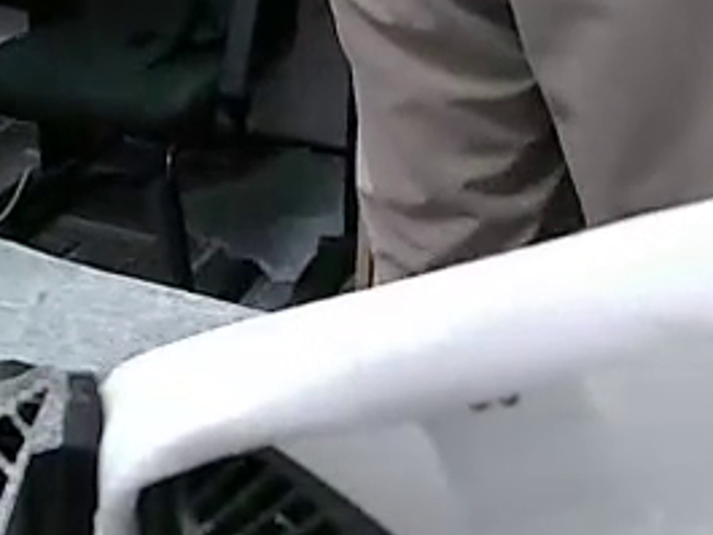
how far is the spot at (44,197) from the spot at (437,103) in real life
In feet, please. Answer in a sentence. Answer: As the crow flies, the spot at (437,103) to the spot at (44,197) is 4.5 ft.
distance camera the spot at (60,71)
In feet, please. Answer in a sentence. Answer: The distance from the camera to the spot at (60,71) is 5.8 ft.
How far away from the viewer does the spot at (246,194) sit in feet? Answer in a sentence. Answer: The spot at (246,194) lies at roughly 7.0 ft from the camera.
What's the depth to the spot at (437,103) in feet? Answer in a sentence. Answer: The picture puts the spot at (437,103) at a depth of 2.9 ft.
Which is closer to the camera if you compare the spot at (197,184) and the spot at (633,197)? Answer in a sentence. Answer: From the camera's viewpoint, the closer of the spot at (197,184) and the spot at (633,197) is the spot at (633,197).
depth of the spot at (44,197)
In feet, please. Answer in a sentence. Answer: The camera is separated from the spot at (44,197) by 6.9 ft.
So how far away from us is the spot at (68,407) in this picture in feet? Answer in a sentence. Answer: From the viewpoint of this photo, the spot at (68,407) is 0.4 ft away.
